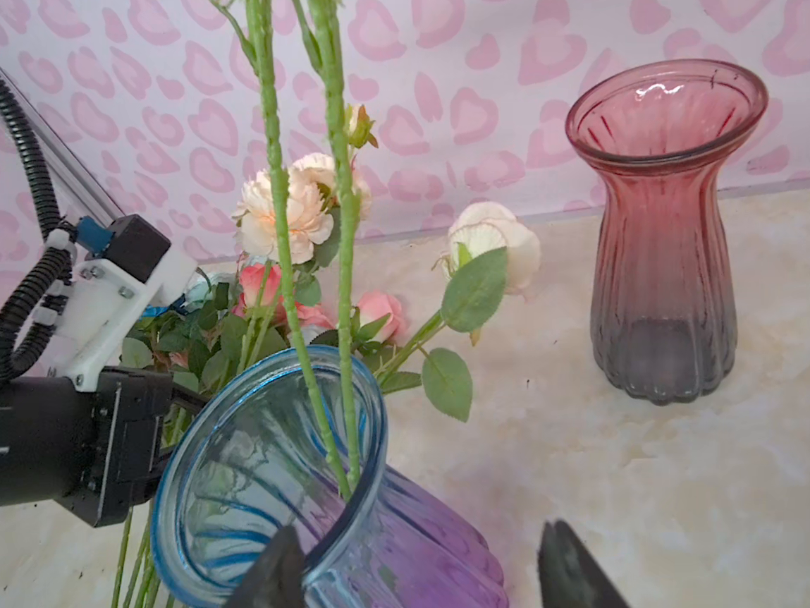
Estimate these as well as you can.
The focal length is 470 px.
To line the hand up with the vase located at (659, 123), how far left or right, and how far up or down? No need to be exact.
Right 16 centimeters, then up 4 centimeters.
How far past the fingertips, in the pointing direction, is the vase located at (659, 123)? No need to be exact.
24 centimeters.
